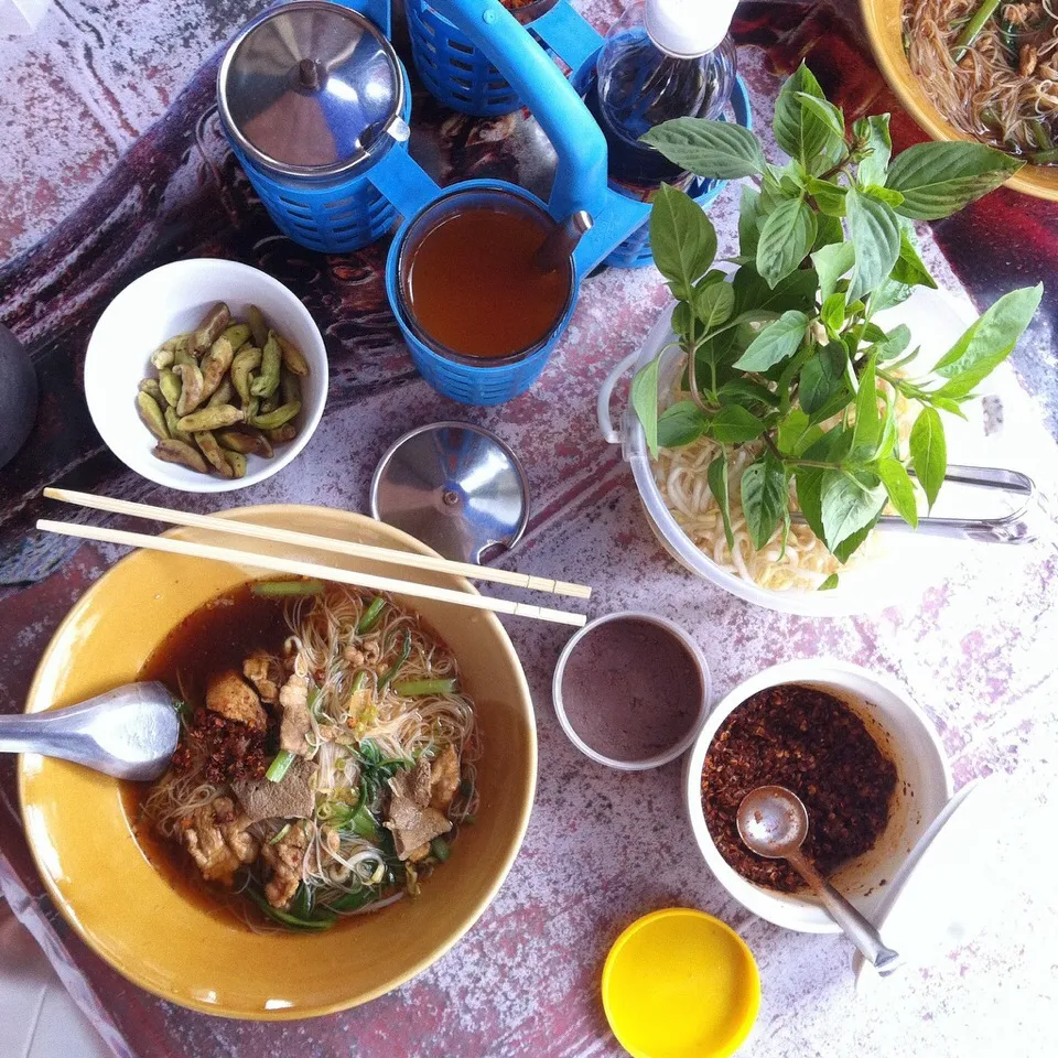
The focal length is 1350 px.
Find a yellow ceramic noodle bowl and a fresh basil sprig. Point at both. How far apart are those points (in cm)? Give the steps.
Yellow ceramic noodle bowl: pixel (217, 939), depth ~ 53.4 cm
Fresh basil sprig: pixel (817, 315), depth ~ 48.3 cm
Offset in the image plane ~ 32.8 cm
Depth offset = 53.4 - 48.3 = 5.1 cm
Total distance = sqrt(offset in the image plane**2 + depth offset**2) = sqrt(32.8**2 + 5.1**2) = 33.2 cm
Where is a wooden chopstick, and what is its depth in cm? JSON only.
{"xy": [310, 572], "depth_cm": 52.4}
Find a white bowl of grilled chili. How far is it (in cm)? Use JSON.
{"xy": [823, 794], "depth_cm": 57.4}
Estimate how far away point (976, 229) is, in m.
0.624
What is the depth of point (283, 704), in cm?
55.0
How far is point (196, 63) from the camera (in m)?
0.596
